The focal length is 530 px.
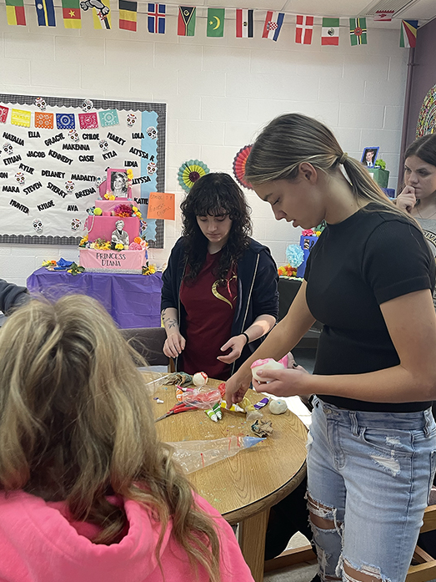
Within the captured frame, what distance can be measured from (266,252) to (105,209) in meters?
2.57

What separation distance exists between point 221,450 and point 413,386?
0.58 meters

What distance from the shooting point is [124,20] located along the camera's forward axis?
13.2 feet

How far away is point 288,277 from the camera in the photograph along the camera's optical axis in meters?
4.36

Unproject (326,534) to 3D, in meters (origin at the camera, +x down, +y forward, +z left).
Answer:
(0.59, 1.27, -0.26)

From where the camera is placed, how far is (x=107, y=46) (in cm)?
461

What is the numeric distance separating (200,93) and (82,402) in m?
4.47

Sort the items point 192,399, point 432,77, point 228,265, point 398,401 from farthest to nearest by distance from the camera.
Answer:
1. point 432,77
2. point 228,265
3. point 192,399
4. point 398,401

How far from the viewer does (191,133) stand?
478cm

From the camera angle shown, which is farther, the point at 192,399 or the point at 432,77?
the point at 432,77

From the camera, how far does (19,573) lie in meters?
0.56

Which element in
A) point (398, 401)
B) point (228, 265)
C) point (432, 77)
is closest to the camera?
point (398, 401)

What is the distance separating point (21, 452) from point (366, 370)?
737 millimetres

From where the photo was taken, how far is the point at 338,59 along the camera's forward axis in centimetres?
476

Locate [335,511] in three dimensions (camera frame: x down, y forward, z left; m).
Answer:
(0.52, 1.24, -0.28)

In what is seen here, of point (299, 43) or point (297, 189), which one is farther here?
point (299, 43)

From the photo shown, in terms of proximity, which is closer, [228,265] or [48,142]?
[228,265]

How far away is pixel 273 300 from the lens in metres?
2.13

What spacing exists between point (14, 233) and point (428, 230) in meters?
3.83

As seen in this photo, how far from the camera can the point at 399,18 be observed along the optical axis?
447 centimetres

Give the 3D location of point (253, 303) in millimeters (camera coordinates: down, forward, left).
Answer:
(50, 2107, -142)

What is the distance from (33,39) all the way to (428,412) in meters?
4.60

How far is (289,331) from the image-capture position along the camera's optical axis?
1.43 meters
